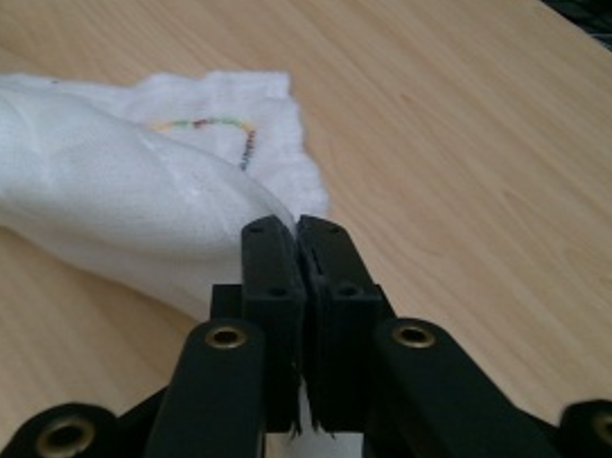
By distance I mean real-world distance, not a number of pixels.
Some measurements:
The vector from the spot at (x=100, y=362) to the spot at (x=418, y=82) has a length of 0.229 metres.
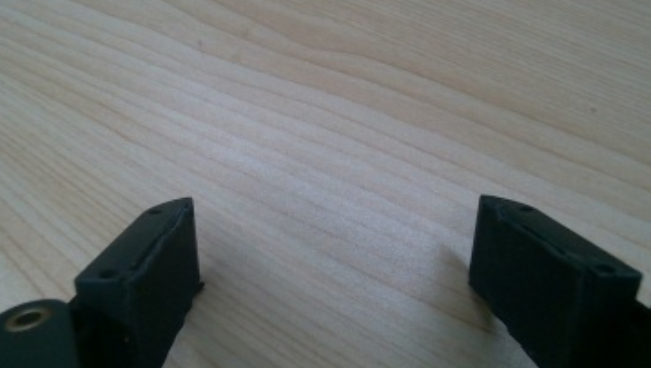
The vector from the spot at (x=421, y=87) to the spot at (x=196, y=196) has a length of 0.086 metres.
